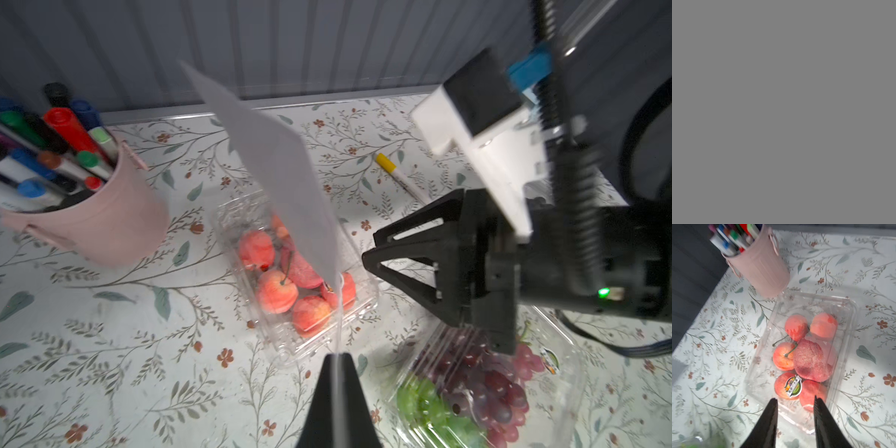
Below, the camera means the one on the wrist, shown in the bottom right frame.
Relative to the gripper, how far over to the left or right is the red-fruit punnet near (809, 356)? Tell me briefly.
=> I'd say 1.6 cm to the right.
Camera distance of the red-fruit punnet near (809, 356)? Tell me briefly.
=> Roughly 17.2 cm from the viewpoint.
